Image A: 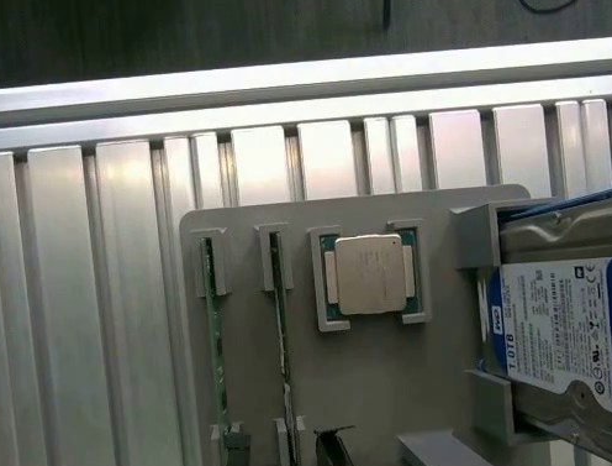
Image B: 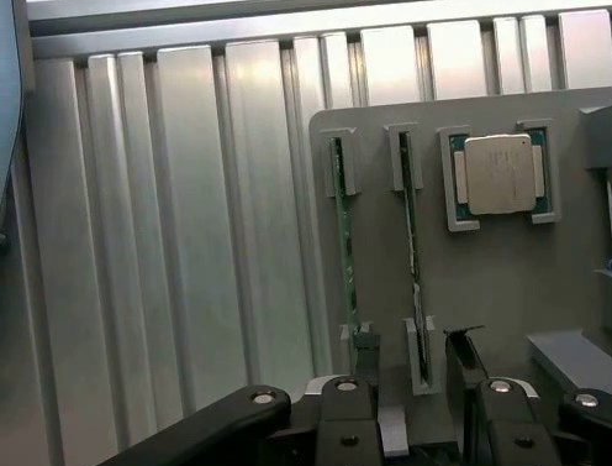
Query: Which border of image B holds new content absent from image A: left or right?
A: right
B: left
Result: B
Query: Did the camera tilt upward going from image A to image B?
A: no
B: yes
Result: A
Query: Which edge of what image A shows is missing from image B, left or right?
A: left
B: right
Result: B
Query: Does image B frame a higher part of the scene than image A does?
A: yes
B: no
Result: B
